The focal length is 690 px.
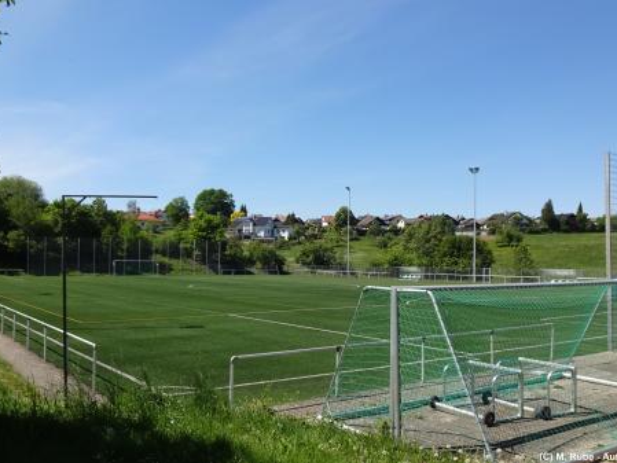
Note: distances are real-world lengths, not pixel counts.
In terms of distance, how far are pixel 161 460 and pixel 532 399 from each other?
6592 mm

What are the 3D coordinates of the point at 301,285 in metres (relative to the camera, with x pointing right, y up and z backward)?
(-0.53, -4.13, -53.45)

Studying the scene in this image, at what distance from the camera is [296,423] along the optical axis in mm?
7729

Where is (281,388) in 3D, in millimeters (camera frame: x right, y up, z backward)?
(-534, -3045, -13491)

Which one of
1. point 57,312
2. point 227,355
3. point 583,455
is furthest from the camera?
point 57,312

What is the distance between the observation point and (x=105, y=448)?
19.4ft

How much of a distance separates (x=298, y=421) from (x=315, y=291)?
120 ft

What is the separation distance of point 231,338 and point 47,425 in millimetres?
14945

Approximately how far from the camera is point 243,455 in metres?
5.76

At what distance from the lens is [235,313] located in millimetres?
29364

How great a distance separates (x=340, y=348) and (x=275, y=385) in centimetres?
356

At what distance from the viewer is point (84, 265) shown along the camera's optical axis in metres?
79.1

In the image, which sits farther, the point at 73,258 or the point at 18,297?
the point at 73,258

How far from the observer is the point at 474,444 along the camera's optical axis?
319 inches

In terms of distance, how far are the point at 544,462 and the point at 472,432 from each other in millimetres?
1504

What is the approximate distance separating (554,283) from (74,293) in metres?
37.7

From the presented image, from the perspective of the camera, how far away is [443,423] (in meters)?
9.05

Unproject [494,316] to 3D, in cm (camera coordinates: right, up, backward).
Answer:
(507, -233, -1891)

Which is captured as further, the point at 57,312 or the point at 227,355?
the point at 57,312

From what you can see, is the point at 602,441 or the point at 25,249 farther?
the point at 25,249

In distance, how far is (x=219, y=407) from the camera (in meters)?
8.16

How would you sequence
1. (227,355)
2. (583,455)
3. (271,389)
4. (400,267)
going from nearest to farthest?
(583,455) < (271,389) < (227,355) < (400,267)

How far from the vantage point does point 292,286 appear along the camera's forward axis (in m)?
51.3
